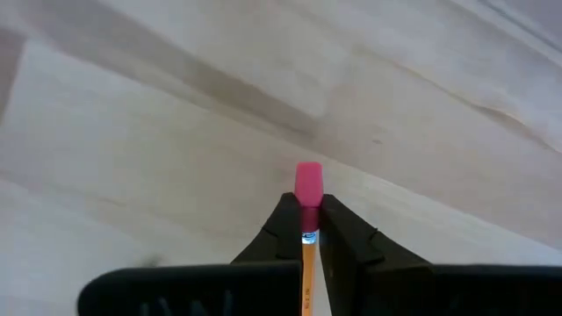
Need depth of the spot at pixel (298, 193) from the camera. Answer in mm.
101
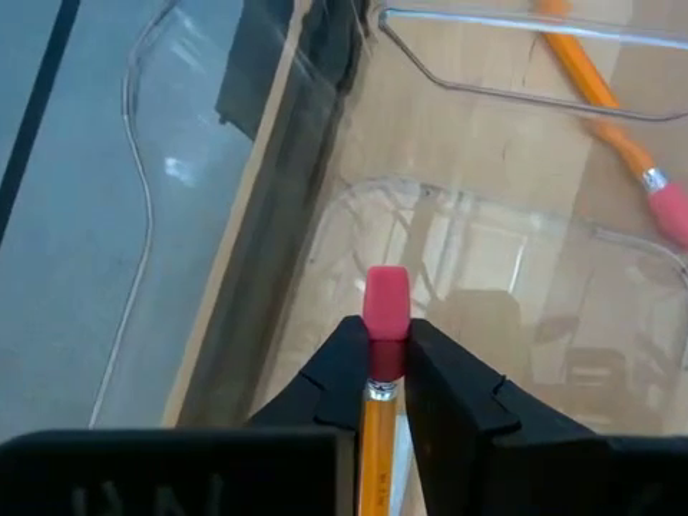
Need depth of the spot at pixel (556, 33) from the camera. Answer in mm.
181
